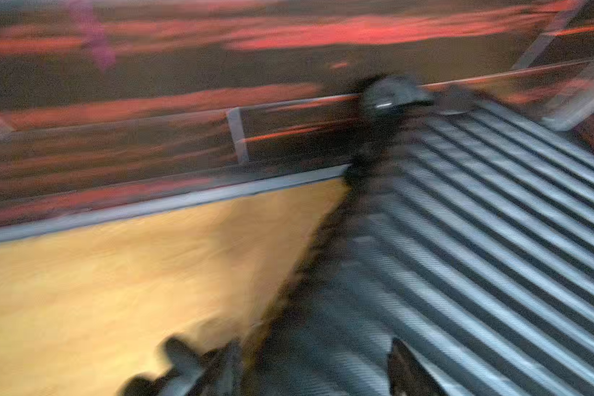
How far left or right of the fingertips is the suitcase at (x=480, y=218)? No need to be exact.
14 cm right, approximately.
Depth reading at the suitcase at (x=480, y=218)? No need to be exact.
The depth is 20 cm.
